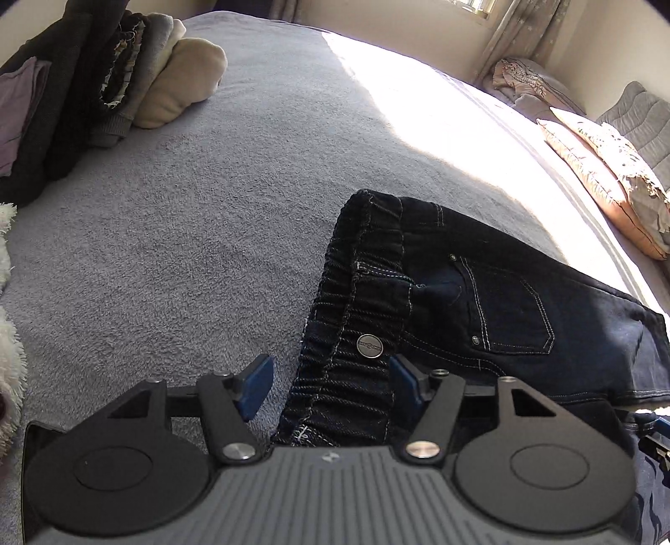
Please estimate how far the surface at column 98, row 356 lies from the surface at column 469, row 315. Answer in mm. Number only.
269
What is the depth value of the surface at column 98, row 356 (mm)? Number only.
147
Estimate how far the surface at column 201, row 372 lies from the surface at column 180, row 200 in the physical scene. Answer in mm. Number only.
156
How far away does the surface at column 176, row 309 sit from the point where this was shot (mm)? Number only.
182
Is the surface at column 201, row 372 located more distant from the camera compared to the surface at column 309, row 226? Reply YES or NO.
NO
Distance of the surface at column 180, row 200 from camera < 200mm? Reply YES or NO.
NO
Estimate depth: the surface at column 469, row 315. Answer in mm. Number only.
234
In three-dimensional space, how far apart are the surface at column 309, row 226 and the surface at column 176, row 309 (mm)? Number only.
130
